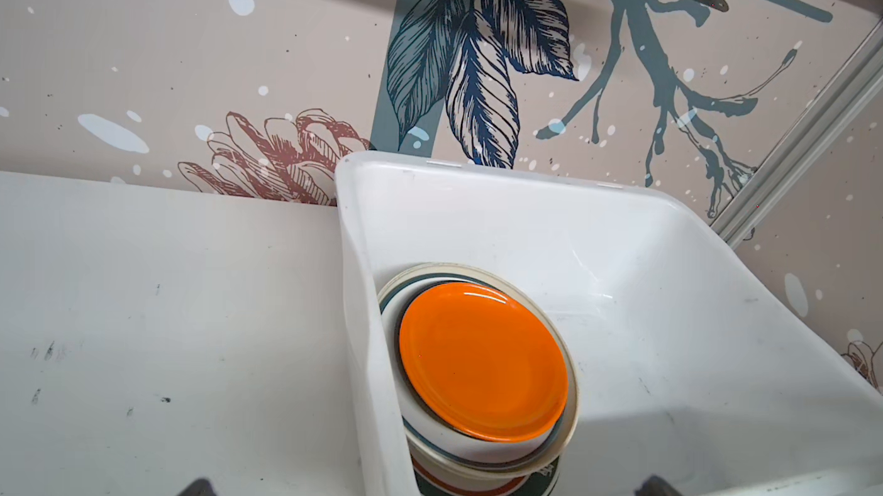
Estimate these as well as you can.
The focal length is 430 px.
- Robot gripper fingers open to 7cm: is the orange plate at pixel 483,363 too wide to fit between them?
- yes
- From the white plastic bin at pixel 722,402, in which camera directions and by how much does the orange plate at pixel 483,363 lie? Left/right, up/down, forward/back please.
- 26.3cm left, then 5.7cm up, then 7.6cm back
